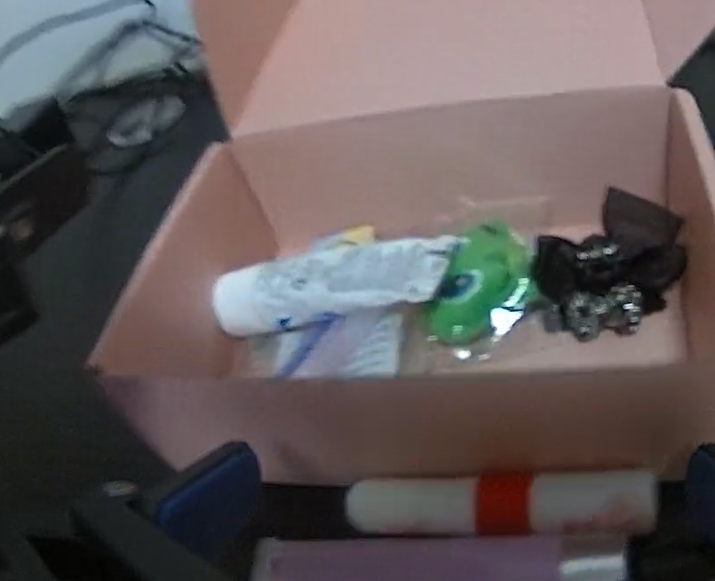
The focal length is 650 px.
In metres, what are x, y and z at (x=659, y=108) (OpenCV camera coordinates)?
(0.103, -0.064, 0.204)

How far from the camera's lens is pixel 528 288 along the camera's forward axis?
0.20m

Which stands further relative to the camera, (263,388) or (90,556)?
(263,388)

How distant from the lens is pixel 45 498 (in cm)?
22.5

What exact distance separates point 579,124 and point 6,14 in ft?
1.89

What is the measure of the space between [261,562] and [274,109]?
168 millimetres

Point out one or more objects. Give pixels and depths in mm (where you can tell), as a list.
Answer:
- open pink box (430, 425): 159 mm
- white tube (332, 292): 213 mm
- black beaded bow (607, 270): 195 mm
- red band (501, 503)

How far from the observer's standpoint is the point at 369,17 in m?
0.28

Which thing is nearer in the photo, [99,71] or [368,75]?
[368,75]

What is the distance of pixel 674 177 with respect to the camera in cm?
20.5

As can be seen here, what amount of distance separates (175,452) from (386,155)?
131mm

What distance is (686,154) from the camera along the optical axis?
18.4 cm

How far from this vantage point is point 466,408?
0.15 meters

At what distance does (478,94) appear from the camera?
22.3 centimetres

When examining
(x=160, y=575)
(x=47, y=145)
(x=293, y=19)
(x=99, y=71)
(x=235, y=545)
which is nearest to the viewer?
(x=160, y=575)

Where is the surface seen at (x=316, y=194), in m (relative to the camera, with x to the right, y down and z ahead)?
(-0.017, -0.039, 0.263)

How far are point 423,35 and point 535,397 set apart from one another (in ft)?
0.56

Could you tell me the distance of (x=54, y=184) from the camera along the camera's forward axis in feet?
0.53
